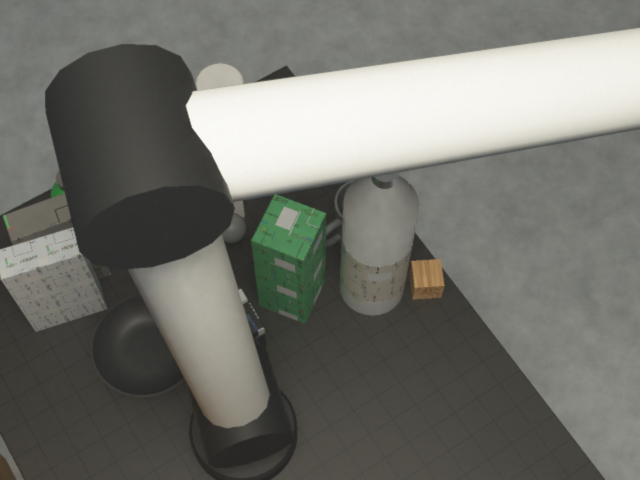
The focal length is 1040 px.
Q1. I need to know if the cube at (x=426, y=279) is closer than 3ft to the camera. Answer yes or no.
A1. No

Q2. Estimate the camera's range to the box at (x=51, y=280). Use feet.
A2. 4.2

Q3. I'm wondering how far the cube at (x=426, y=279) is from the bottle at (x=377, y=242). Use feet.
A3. 0.7

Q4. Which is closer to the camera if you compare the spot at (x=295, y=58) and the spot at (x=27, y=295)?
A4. spot at (x=27, y=295)

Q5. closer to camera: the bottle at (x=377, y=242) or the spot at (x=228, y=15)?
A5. bottle at (x=377, y=242)

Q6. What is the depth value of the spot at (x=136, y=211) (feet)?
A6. 2.1

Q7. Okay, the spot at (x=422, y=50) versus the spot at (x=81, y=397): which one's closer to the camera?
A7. spot at (x=81, y=397)

